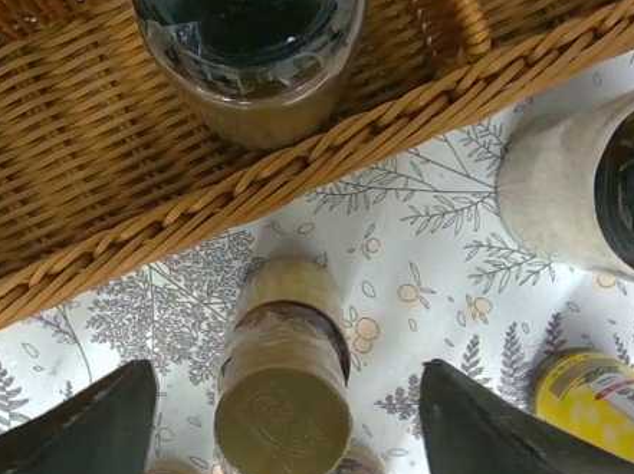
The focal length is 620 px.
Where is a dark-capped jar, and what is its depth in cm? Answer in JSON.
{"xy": [247, 28], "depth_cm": 14.5}
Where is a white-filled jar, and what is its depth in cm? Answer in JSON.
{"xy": [555, 178], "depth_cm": 20.8}
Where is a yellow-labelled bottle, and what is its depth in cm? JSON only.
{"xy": [627, 407], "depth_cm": 21.4}
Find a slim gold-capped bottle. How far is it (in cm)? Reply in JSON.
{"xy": [282, 398], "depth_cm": 12.7}
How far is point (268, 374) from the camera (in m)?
0.126
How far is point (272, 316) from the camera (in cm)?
16.2
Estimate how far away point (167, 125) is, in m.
0.259
